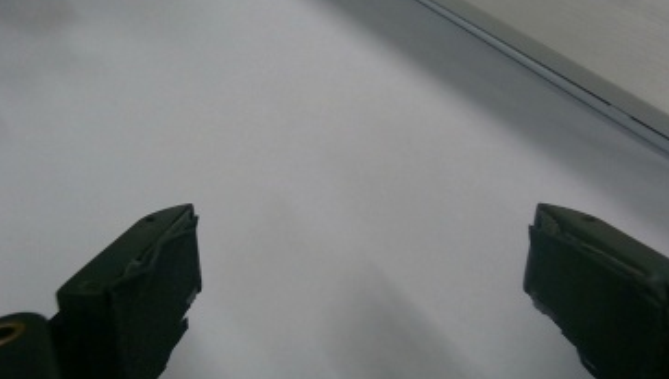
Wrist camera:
Find the real distance, not the image one, between the point at x=106, y=2 and the point at x=631, y=91.
=> 0.299 m.
How far from the point at x=124, y=154 is the point at x=194, y=368?
=> 0.107 m.
Along the viewing direction, how far away is the point at x=431, y=261?
=> 0.158 m.
Could you tell me how far apart the point at x=39, y=298 and the point at x=431, y=261 really are?
=> 0.151 m.
The point at x=108, y=172 — depth?
=> 0.181 m.
Does the camera see the point at x=194, y=368 at a greater distance than the point at x=106, y=2? Return a boolean.
=> False
is the point at x=631, y=91 nearer to camera compared to the point at x=39, y=298
Return a boolean.
=> False
From this vantage point, how far off is the point at x=124, y=154?
=> 0.187 m.
